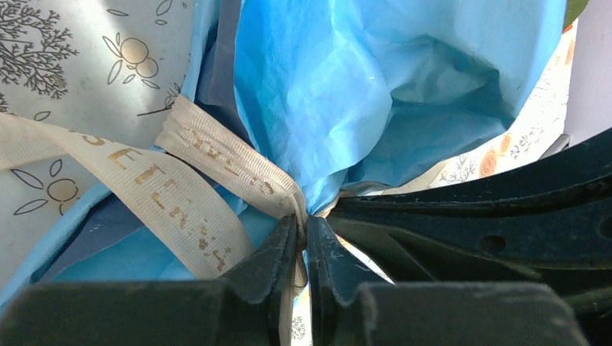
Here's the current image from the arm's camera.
Operator: Is point x=144, y=236 nearer than 6.5 centimetres to the camera or not? Write 1 for yes and 0 for no.
Robot: 0
Operator: Check if point x=151, y=305 is closer to camera than point x=157, y=37. Write 1 for yes and 0 for no.
Robot: 1
Operator: camera to point x=183, y=266 longer than camera to point x=148, y=126? Write 1 for yes and 0 for no.
Robot: 0
Operator: Depth of point x=163, y=263 from the viewer?
Robot: ~12.4 centimetres
Operator: Could you estimate how far point x=414, y=30 is from the camera?
Robot: ~13.3 centimetres
Operator: How far apart, point to point, are point x=144, y=236 and point x=148, y=126?
Robot: ~4.9 centimetres
